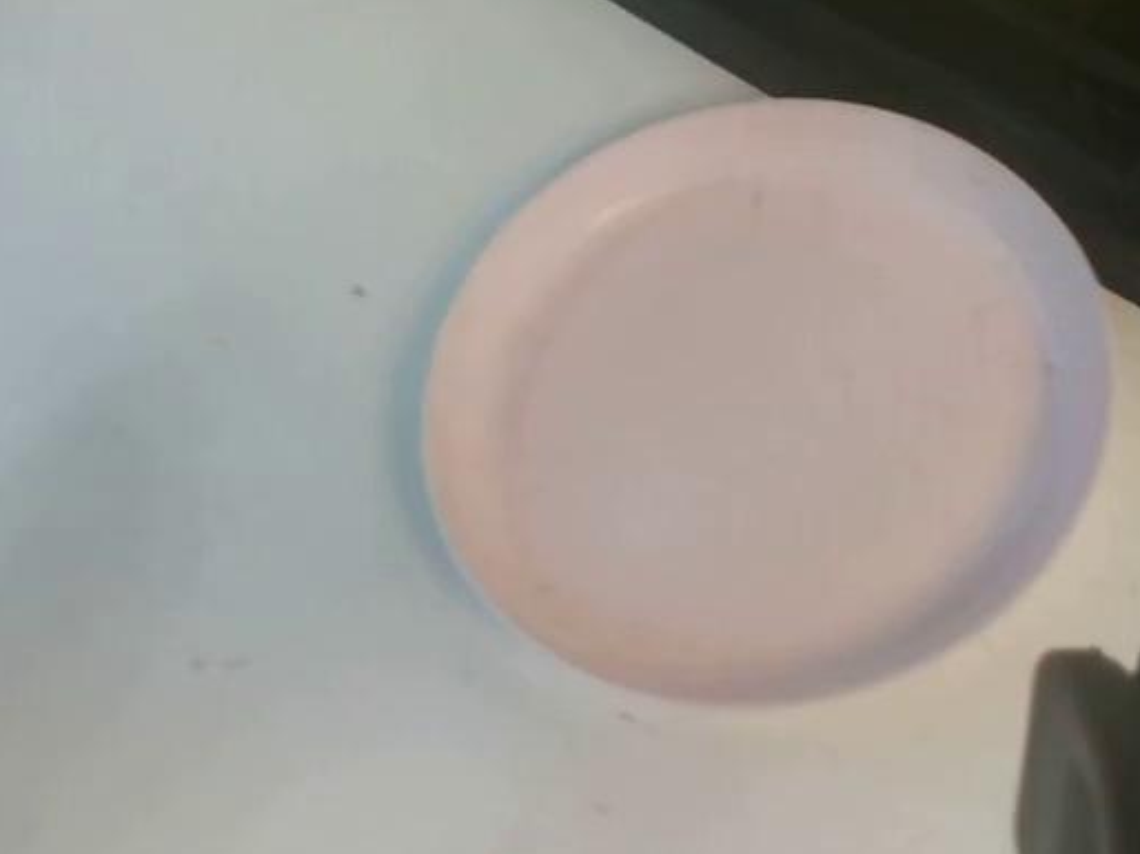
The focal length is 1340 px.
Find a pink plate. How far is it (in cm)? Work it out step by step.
Pixel: (770, 380)
Edges: (429, 400), (1107, 400)
Size in pixels = 1107 - 429 = 678 px
True size ≈ 19.1 cm
Depth = focal length * true size / size in pixels = 1340 * 19.1 / 678 = 37.7 cm
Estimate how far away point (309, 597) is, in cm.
39.5
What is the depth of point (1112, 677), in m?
0.11
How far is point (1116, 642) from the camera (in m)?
0.34
